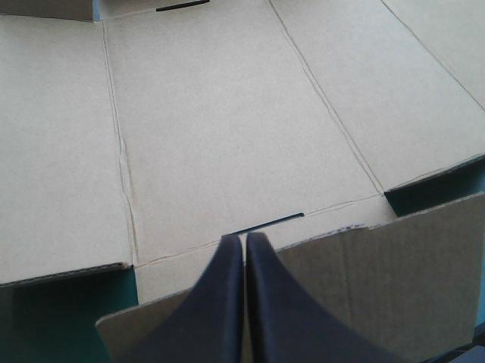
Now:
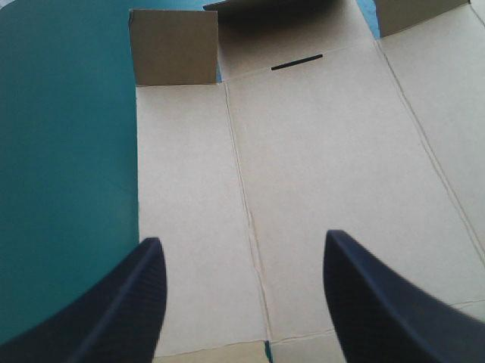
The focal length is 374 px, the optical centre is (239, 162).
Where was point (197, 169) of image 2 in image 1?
[61, 98]
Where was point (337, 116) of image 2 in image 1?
[223, 50]
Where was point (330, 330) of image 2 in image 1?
[208, 245]
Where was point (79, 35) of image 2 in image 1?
out of view
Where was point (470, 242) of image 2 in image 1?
[350, 150]
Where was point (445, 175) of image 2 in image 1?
[325, 97]
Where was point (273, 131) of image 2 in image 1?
[154, 63]
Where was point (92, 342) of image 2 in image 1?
on the gripper
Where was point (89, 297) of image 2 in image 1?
on the gripper
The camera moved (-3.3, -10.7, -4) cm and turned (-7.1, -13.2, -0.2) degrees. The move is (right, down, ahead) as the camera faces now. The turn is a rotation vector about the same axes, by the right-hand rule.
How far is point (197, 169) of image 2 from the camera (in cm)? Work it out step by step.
Match in image 1: (61, 98)
Lens distortion: small
Corrected for the turn = (61, 98) rotated by (7.1, 13.2, 0.2) degrees = (155, 55)
Parallax in y = 55 - 169 = -114 px
Pixels from centre = 55 - 162 = -107 px
Depth = (focal length * move down - pixels from centre * move ahead) / parallax = (374 * (-10.7) - (-107) * (-4)) / (-114) = (-4001.8 - 428) / (-114) = -4429.8 / (-114) = 38.9 cm
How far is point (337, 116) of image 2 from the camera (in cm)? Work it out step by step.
Match in image 1: (223, 50)
Lens distortion: small
Corrected for the turn = (223, 50) rotated by (7.1, 13.2, 0.2) degrees = (312, -5)
Parallax in y = -5 - 116 = -121 px
Pixels from centre = -5 - 162 = -167 px
Depth = (focal length * move down - pixels from centre * move ahead) / parallax = (374 * (-10.7) - (-167) * (-4)) / (-121) = (-4001.8 - 668) / (-121) = -4669.8 / (-121) = 38.6 cm
